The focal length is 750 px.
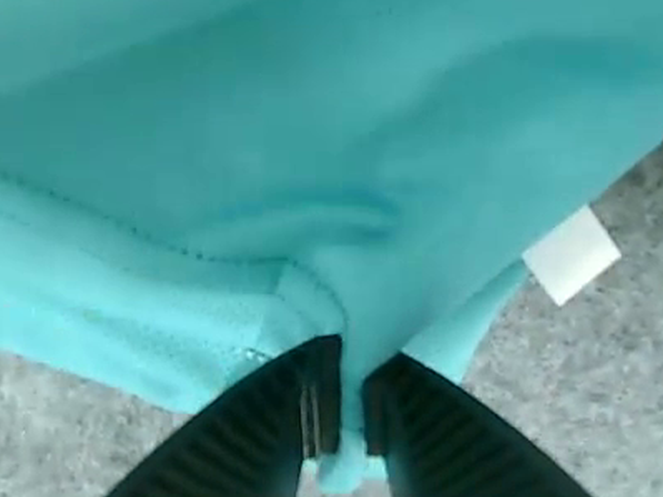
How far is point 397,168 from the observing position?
0.13 metres

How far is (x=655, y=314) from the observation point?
6.00 inches

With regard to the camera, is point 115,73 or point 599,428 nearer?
point 115,73

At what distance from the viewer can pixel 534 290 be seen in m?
0.15

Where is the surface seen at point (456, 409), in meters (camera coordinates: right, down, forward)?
(0.018, 0.023, 0.109)

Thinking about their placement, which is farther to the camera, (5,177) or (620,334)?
(620,334)

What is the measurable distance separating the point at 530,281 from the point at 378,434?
4.7 centimetres

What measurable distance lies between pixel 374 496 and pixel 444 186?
0.252ft

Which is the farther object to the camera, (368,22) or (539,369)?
(539,369)

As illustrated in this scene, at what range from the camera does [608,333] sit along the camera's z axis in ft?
0.51

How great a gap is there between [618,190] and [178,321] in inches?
3.34

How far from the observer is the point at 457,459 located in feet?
0.33

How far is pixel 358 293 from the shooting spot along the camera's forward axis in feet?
0.44

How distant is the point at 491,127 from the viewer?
0.13m

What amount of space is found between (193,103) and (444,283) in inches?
2.09

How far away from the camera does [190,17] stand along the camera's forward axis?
0.400 feet

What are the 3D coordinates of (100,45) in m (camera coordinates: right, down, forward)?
(-0.037, -0.032, 0.123)

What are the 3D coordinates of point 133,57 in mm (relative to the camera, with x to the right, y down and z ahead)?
(-32, -31, 124)

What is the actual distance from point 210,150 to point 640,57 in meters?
0.07

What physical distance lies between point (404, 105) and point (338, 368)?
0.149ft

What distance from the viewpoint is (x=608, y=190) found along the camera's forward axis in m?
0.14
